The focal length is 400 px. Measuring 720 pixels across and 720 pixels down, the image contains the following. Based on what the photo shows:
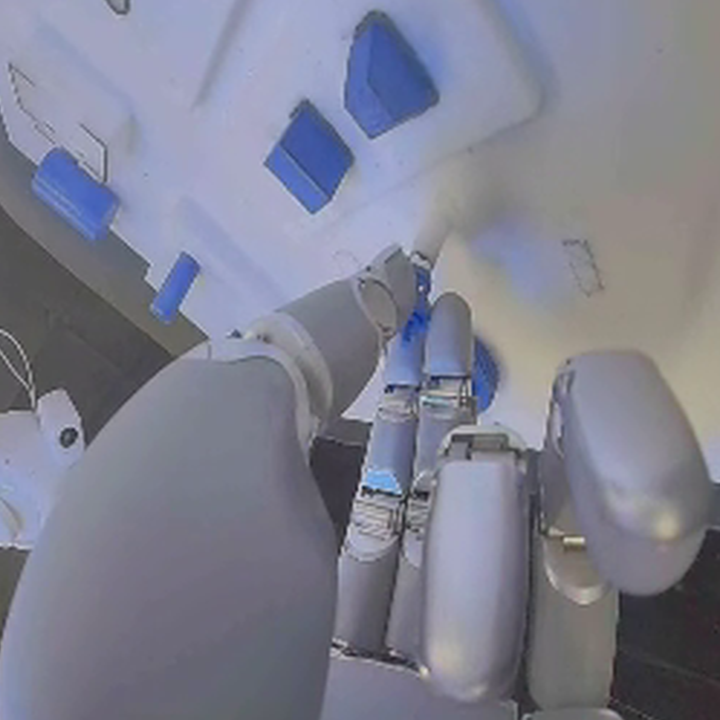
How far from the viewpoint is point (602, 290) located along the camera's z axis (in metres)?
0.116

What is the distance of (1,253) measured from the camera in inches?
34.93

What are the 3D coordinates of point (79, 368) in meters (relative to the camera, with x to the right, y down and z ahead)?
(-0.838, -0.002, 0.988)

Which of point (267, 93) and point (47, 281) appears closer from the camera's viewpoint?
point (267, 93)

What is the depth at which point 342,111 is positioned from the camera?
110 mm

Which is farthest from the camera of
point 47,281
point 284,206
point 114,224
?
point 47,281

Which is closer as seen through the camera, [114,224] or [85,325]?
[114,224]

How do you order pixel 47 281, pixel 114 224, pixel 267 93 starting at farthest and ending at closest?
pixel 47 281 > pixel 114 224 > pixel 267 93

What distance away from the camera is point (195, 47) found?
112 mm

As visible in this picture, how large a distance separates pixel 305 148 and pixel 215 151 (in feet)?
0.231

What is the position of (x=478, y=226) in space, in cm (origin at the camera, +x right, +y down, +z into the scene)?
(3.9, -3.6, 12.7)

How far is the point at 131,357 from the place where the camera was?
1052mm

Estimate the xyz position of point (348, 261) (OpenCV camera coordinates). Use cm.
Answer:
(-0.5, -3.6, 17.9)

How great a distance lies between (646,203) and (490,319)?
76 millimetres

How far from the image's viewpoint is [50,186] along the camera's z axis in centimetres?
21.8

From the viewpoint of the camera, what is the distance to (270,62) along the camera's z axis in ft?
0.359

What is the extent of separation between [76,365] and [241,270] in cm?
108.4

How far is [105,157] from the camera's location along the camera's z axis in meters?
0.168

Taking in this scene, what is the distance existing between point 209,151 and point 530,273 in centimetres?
13.8

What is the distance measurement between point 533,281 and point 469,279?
0.024 metres

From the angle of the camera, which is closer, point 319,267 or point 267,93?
point 267,93

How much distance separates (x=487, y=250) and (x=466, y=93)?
5.1 cm

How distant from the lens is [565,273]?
0.397 ft
